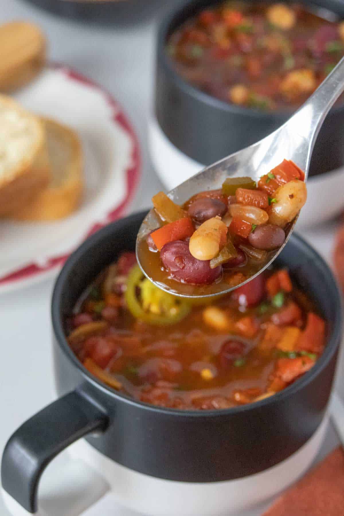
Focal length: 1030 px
If I'm looking through this camera, how far away is the green pepper piece at 153,301, in centimetres? Return JSON.
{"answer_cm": 39.5}
Find the distance between the diced tomato at 312,335 and the white bean at 287,202. Answer in centimetres. Return JSON.
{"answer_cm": 6.0}
Estimate the true distance between the kidney bean at 187,264 and the three bean chili at 195,339. Answer in centimetres. Return JSON.
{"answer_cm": 5.2}
What distance separates the white bean at 287,202 from the camera, in centimetres? Return JSON.
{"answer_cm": 34.8}
Which is at less depth: the surface at 62,213 or the three bean chili at 195,339? Return JSON.
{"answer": "three bean chili at 195,339"}
In this photo, does the kidney bean at 187,264 lie less than 20 centimetres from the point the shot was taken from? Return JSON.
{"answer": false}
